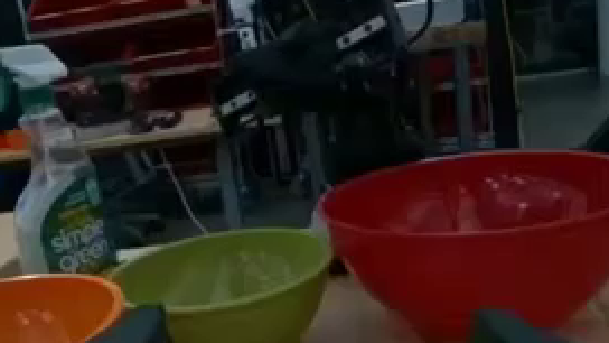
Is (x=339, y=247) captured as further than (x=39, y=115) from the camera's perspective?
No

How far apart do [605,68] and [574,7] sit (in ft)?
1.57

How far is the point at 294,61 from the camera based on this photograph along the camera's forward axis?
0.57 meters

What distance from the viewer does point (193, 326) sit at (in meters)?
0.51

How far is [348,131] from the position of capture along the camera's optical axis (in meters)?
0.70

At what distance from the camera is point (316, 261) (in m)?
0.59

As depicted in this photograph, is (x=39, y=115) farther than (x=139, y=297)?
Yes

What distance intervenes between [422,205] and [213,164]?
3.03m

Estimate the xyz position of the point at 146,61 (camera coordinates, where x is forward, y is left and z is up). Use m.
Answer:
(3.662, 0.801, 0.550)

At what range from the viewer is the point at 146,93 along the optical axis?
3036 mm

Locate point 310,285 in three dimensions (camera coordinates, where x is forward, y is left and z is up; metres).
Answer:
(0.537, -0.003, -0.085)

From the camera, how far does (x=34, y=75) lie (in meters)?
0.66

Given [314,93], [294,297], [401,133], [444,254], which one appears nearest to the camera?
[444,254]

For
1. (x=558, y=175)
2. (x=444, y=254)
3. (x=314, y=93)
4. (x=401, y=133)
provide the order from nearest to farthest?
(x=444, y=254)
(x=314, y=93)
(x=558, y=175)
(x=401, y=133)

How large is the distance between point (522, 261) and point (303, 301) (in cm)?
16.3

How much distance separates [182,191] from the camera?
3591mm

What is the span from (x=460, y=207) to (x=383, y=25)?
0.658 ft

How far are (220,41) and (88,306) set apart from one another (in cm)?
309.3

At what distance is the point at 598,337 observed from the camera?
21.21 inches

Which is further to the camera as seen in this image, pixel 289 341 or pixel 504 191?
pixel 504 191

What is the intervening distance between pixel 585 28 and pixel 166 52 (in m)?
3.06

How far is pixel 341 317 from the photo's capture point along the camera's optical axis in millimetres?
641

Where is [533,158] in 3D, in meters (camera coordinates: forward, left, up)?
(0.664, -0.205, 0.011)
